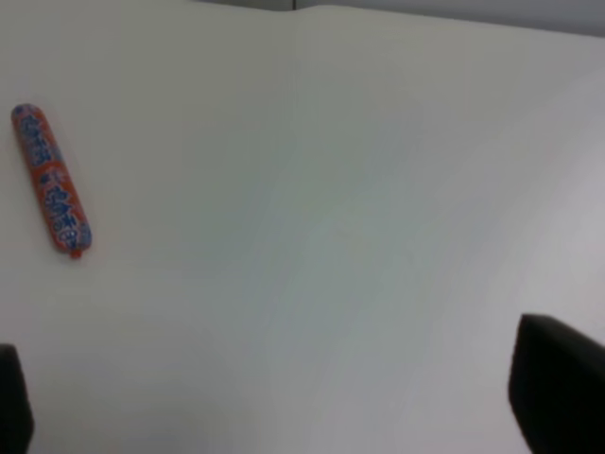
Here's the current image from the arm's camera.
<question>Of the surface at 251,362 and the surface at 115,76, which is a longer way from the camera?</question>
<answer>the surface at 115,76</answer>
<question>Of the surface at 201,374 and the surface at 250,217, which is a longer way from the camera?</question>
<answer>the surface at 250,217</answer>
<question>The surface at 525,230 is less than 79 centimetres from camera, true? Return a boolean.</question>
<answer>true</answer>
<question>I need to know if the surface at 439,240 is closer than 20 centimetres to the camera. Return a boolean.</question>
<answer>false</answer>
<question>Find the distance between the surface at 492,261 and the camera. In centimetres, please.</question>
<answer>44.0 centimetres</answer>
